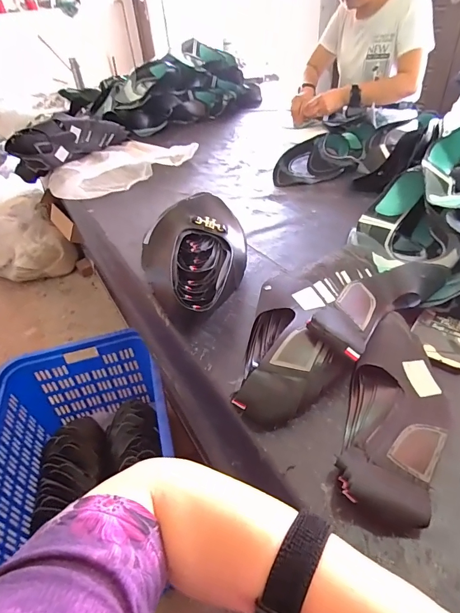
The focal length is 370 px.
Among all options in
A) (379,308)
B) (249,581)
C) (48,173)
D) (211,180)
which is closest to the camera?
(249,581)

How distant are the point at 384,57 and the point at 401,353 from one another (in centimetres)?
127.2

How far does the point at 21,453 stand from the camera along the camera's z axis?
1071mm

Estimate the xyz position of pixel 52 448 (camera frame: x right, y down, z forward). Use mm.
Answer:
(-530, 425, 1116)

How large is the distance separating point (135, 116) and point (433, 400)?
4.934 feet

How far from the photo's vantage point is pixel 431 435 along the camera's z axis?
0.40 meters

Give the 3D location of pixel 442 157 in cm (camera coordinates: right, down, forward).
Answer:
(39.1, -27.4, 68.6)

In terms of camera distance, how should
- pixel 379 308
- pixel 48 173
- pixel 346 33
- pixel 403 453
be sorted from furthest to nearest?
pixel 346 33, pixel 48 173, pixel 379 308, pixel 403 453

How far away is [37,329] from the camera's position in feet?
5.53

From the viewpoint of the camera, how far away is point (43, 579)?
0.550 feet

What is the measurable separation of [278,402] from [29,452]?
1.00 meters

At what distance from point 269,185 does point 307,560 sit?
0.94 meters

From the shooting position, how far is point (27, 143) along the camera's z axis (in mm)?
1167

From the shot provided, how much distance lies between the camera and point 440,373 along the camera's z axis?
1.544 ft

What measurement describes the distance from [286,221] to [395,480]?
1.943 feet

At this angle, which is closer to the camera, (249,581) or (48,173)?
(249,581)

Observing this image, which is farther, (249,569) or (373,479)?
(373,479)

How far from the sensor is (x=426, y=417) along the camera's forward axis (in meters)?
0.42

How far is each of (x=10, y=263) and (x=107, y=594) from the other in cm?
215.1

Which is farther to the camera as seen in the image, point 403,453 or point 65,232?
point 65,232

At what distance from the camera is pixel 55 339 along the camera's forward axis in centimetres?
173.8

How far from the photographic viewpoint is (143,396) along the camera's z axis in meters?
1.29

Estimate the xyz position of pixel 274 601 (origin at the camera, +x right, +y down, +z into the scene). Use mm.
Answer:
(24, 157, 199)
